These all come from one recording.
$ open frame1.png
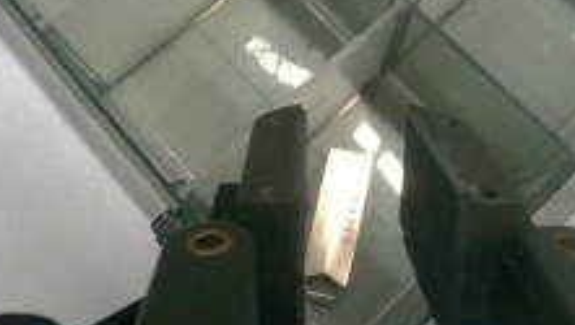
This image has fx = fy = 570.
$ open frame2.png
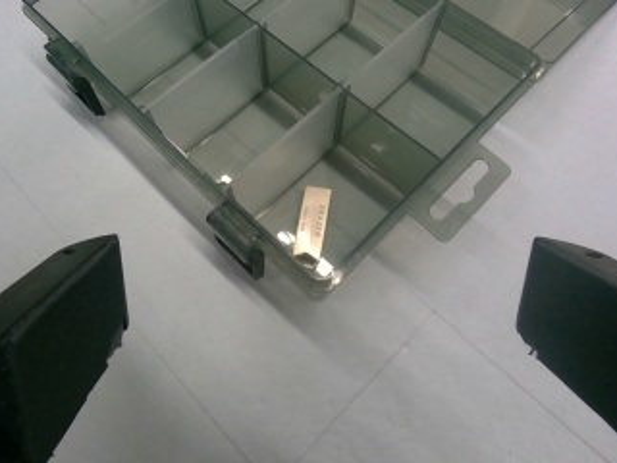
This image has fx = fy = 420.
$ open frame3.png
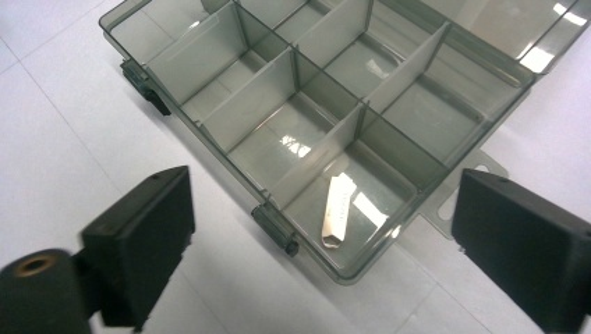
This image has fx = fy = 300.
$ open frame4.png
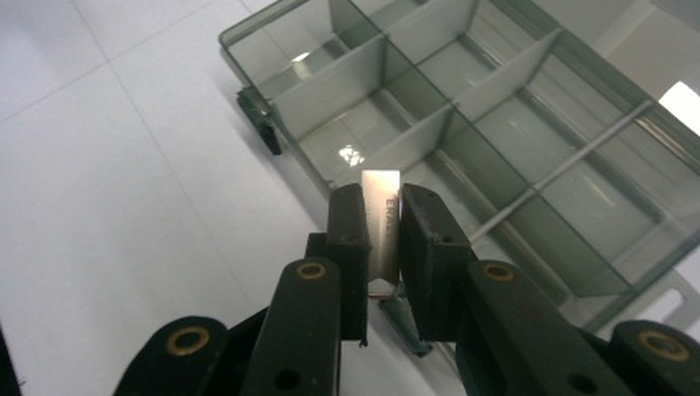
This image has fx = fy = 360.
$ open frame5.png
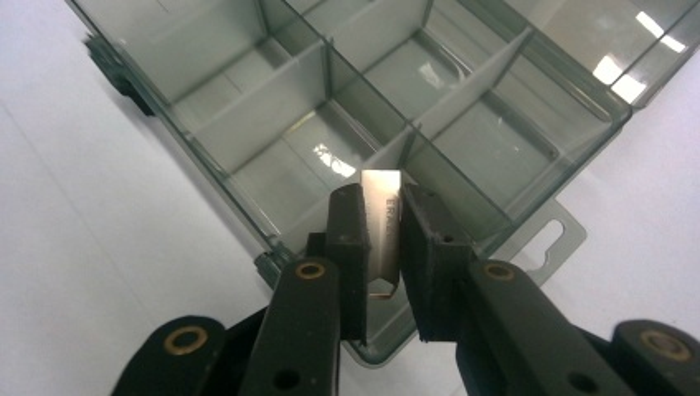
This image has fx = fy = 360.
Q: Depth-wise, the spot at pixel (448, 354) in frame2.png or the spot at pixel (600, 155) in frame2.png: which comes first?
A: the spot at pixel (448, 354) in frame2.png
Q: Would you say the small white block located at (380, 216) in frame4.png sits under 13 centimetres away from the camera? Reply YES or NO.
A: YES
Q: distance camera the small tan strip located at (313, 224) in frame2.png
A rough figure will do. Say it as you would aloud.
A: eighteen centimetres
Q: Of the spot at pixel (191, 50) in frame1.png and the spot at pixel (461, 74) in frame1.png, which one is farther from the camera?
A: the spot at pixel (191, 50) in frame1.png
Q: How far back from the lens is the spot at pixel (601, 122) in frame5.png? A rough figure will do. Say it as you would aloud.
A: fourteen centimetres
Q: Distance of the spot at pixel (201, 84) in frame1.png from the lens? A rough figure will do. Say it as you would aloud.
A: sixteen centimetres
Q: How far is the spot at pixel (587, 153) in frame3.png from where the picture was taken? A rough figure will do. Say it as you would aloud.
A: sixteen centimetres
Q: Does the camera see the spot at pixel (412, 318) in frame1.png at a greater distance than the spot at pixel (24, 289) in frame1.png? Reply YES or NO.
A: NO
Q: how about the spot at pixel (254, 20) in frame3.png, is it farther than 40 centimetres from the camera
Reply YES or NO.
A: NO
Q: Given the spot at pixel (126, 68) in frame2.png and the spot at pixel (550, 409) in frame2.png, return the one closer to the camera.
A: the spot at pixel (550, 409) in frame2.png
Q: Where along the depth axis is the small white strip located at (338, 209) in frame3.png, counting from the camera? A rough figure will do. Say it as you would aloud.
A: sixteen centimetres
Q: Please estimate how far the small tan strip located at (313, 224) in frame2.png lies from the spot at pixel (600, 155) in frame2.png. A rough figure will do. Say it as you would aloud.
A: fourteen centimetres
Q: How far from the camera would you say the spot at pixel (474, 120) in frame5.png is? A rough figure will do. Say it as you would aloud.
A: seventeen centimetres
